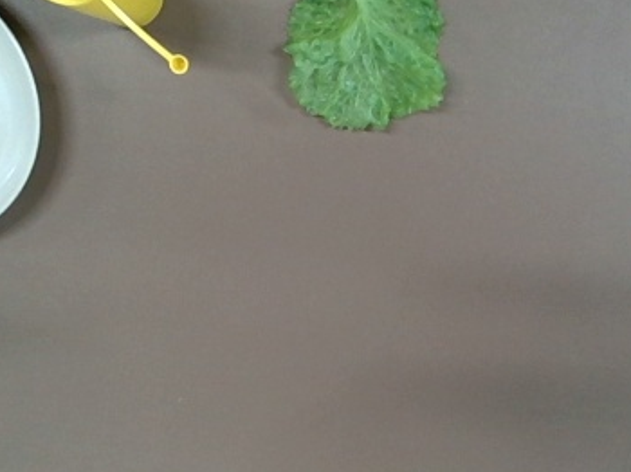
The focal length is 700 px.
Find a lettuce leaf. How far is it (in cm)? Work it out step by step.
Position in the image: (365, 29)
Edge pixels: (297, 5), (437, 2)
Span in pixels = √((437 − 297)² + (5 − 2)²) = 140 px
Physical span ≈ 9.9 cm
Depth = focal length × physical span ÷ span in pixels = 700 × 9.9 ÷ 140 = 49.5 cm
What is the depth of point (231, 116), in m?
0.513
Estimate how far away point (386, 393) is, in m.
0.575
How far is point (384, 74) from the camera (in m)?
0.495
